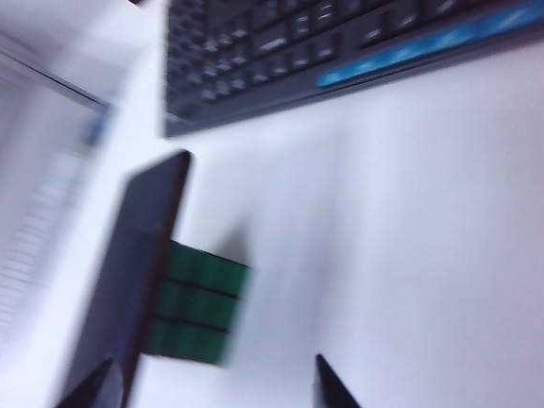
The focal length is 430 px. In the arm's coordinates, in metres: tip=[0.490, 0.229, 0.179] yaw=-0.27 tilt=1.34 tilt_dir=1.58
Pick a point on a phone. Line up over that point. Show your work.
Phone: at (136, 272)
Going straight down, the gripper lands: below the image
Error right in the image: about -0.108 m
Error up in the image: about 0.070 m
Image right, in the arm's axes = (cos(yaw), sin(yaw)) = (cos(-0.27), sin(-0.27)) = (0.964, -0.267)
Image up, in the arm's axes = (-sin(yaw), cos(yaw)) = (0.267, 0.964)
Move = error right * image right + error up * image up = -0.108 * (0.964, -0.267) + 0.070 * (0.267, 0.964) = (-0.085, 0.096) m
Target = tip + move = (0.490, 0.229) + (-0.085, 0.096) = (0.405, 0.325) m
Length of the move = sqrt((-0.085)^2 + 0.096^2) = 0.128 m
Already lined up (within 0.02 m)? 0.128 >= 0.02, so no
